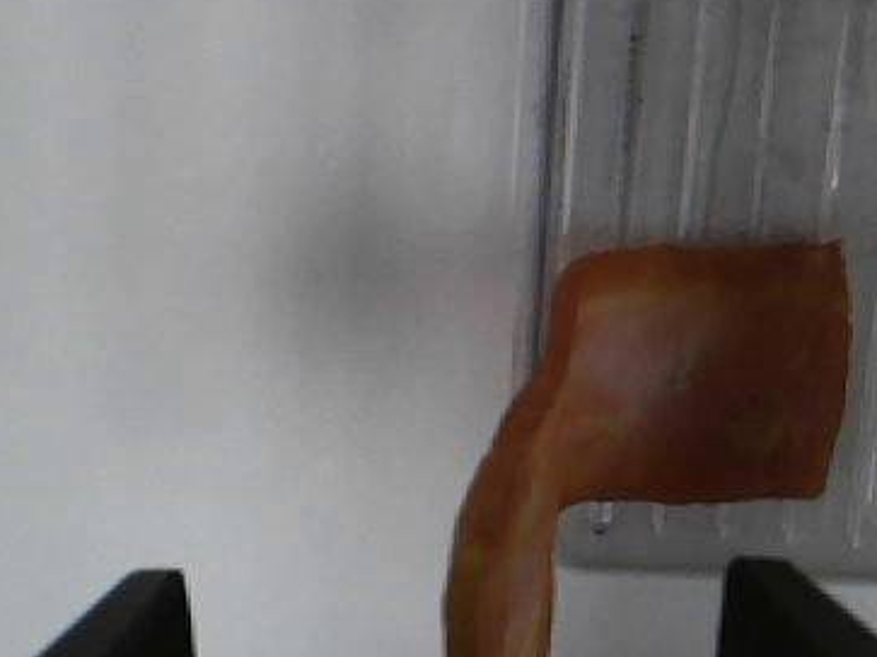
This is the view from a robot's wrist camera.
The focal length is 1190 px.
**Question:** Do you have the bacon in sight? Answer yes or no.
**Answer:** yes

